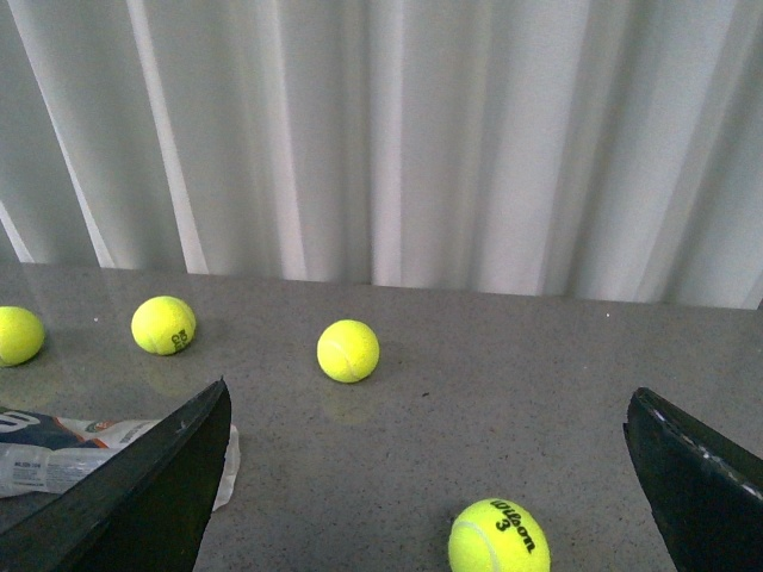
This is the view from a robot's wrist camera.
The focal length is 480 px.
Prompt: how far r the fingers from the tennis ball at column 496, row 536
In cm, please. Return JSON.
Response: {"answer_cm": 25.4}

